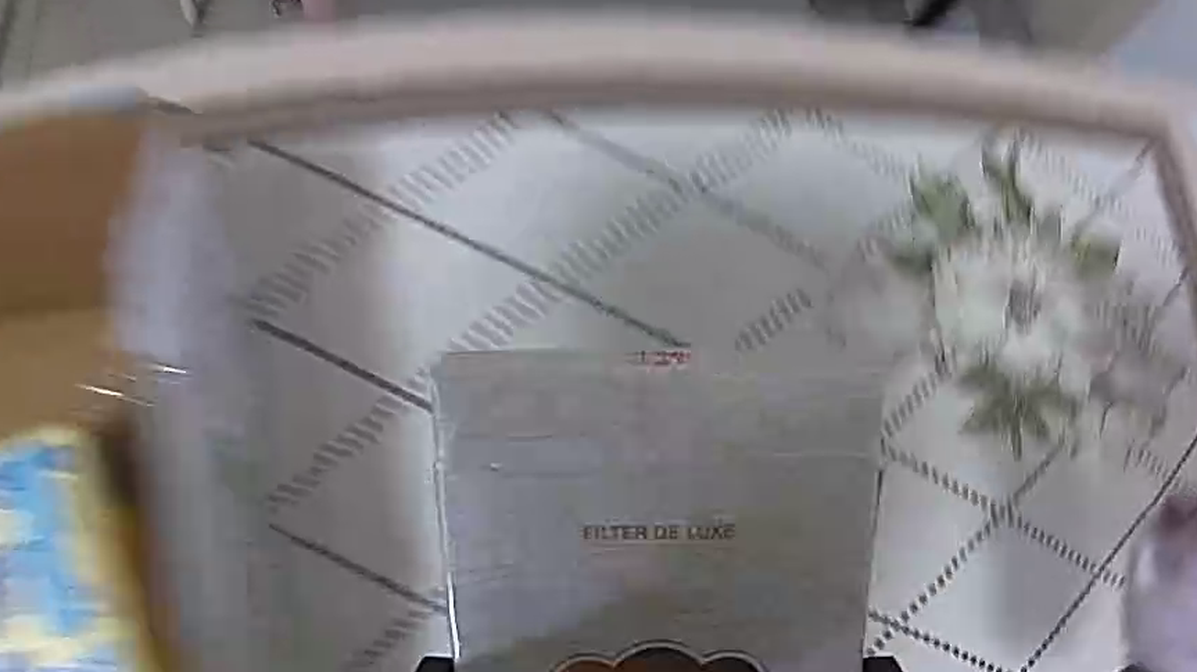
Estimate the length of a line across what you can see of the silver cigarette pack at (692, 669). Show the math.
Actual span: about 5.2 cm
Endpoints: (458, 669), (857, 669)
Span in pixels = 857 - 458 = 399 px
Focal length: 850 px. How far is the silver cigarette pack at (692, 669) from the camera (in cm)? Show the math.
Distance = focal length * actual span / span in pixels = 850 * 5.2 / 399 = 11.1 cm
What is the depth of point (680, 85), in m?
0.305
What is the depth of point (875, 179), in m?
0.321
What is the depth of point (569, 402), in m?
0.095
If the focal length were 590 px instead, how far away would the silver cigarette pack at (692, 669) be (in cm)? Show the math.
Distance = focal length * actual span / span in pixels = 590 * 5.2 / 399 = 7.7 cm
